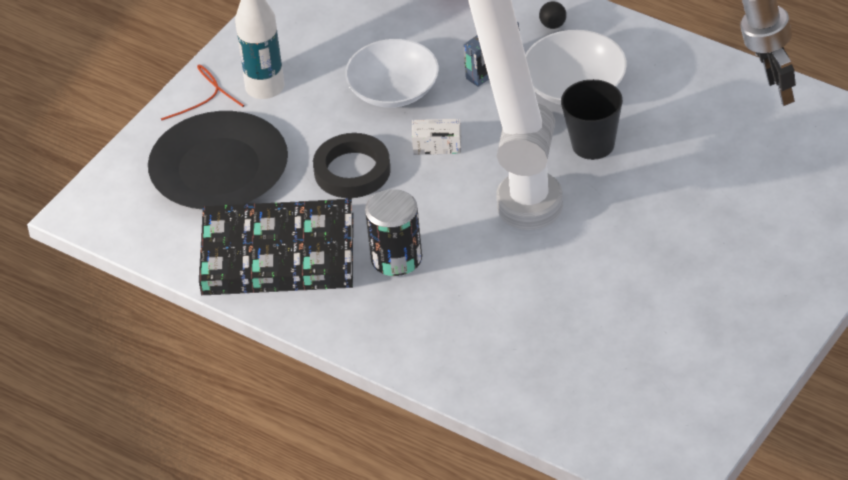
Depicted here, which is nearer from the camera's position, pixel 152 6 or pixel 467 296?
pixel 467 296

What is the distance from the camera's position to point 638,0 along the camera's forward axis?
552.6 centimetres

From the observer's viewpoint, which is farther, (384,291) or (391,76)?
(391,76)

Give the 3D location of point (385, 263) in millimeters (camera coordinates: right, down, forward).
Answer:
(-55, 33, 4215)

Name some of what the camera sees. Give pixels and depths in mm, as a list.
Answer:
- box (436,136): 4376 mm
- bowl (573,61): 4510 mm

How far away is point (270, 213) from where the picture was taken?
429.7 cm

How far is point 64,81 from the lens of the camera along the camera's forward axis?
5.48 meters

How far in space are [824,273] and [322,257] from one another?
71.1cm

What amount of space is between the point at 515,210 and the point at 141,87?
4.514ft

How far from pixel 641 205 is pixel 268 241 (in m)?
0.54

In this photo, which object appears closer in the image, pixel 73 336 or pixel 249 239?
pixel 249 239

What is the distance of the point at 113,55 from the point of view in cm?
551.7

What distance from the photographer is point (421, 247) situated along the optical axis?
4.24 m

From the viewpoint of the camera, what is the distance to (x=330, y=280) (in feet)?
13.83

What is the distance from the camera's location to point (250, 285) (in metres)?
4.22

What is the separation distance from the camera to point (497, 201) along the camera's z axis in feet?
14.07

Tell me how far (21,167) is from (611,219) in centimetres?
144.1

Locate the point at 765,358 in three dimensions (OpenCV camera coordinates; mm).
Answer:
(469, 163, 4083)
